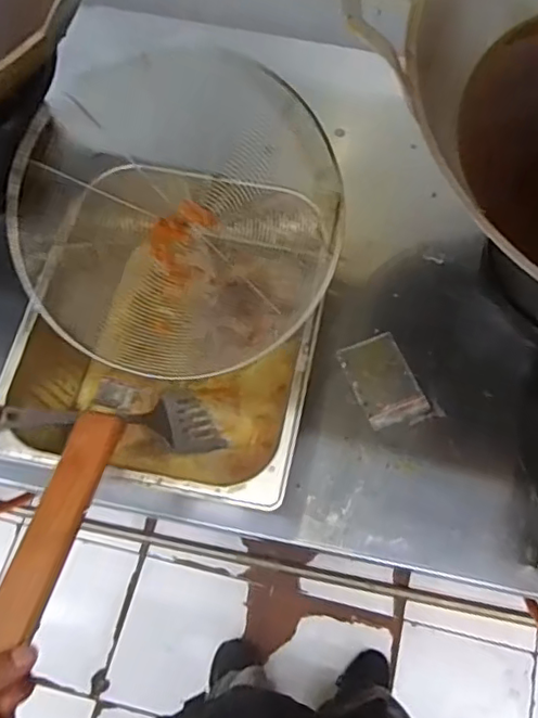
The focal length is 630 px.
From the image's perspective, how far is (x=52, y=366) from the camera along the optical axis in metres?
0.620

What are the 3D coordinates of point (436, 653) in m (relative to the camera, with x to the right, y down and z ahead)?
(0.380, 0.663, 1.388)

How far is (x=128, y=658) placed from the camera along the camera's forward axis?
1.414 m

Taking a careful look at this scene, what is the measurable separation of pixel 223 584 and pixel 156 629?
0.580 ft

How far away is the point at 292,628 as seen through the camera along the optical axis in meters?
1.407

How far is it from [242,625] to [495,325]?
36.79 inches

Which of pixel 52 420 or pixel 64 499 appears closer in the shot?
pixel 64 499

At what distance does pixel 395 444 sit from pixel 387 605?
87.1cm

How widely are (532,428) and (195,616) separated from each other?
3.245 ft

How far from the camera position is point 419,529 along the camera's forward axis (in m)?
0.652

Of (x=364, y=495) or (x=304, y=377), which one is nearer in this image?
(x=304, y=377)

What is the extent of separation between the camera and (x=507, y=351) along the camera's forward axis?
830 mm

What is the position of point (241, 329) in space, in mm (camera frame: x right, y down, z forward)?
(-29, -33, 704)

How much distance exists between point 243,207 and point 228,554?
1066 millimetres

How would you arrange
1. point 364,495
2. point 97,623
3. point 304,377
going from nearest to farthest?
1. point 304,377
2. point 364,495
3. point 97,623

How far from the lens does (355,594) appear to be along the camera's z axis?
1.424m

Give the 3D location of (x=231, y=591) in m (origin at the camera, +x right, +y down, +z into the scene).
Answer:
(-0.081, 0.533, 1.446)

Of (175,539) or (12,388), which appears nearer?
(12,388)

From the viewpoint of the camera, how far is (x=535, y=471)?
0.672 metres

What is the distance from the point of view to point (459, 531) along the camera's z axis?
64.8 cm

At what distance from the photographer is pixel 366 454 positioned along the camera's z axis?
678mm

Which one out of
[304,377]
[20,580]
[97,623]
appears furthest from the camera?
[97,623]

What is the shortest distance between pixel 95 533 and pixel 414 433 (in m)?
0.998
